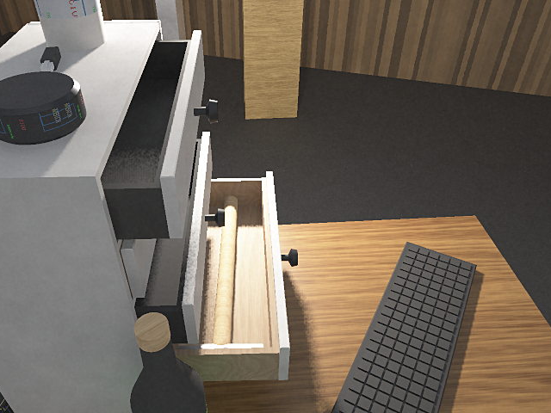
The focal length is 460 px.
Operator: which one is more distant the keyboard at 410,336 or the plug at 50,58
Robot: the keyboard
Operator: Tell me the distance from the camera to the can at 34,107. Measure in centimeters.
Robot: roughly 37.7 cm
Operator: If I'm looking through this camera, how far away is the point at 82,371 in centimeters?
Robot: roughly 53.2 cm
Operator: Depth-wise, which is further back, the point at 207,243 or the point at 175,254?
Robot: the point at 207,243
